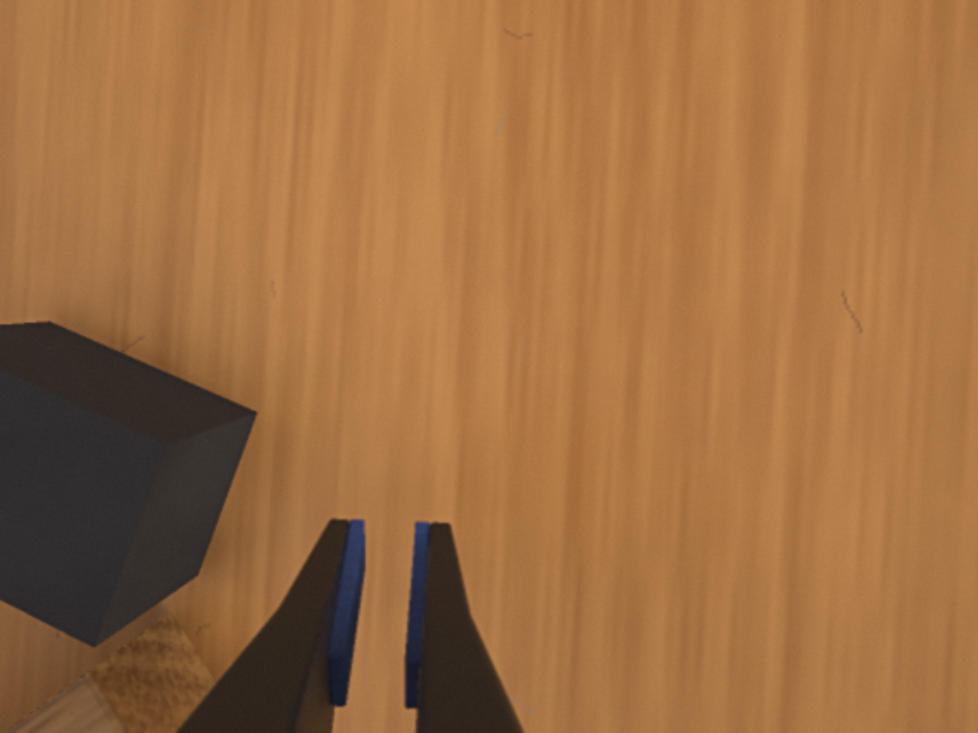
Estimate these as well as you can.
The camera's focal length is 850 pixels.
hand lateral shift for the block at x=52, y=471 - Left by 62 mm.
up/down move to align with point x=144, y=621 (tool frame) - Down by 60 mm.
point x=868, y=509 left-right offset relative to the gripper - Right by 87 mm.
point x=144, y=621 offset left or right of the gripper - Left by 60 mm.
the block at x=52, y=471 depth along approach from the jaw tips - 23 mm.
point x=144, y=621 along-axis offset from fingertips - 36 mm.
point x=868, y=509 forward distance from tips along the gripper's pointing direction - 28 mm.
